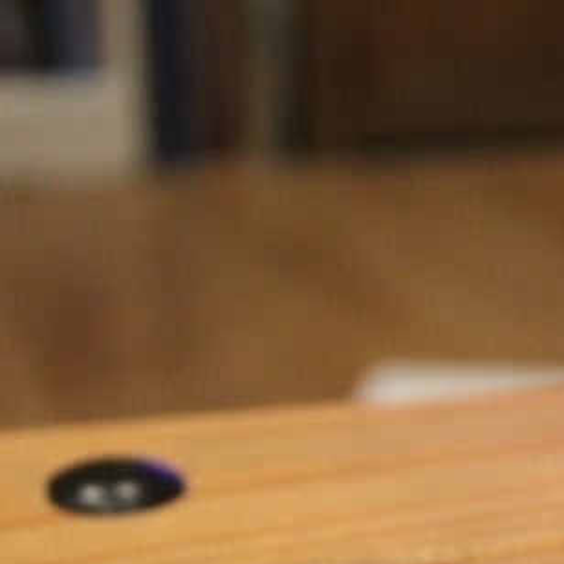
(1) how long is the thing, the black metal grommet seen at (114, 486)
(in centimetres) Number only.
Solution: 3.4
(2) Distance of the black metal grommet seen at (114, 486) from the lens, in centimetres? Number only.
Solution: 76.4
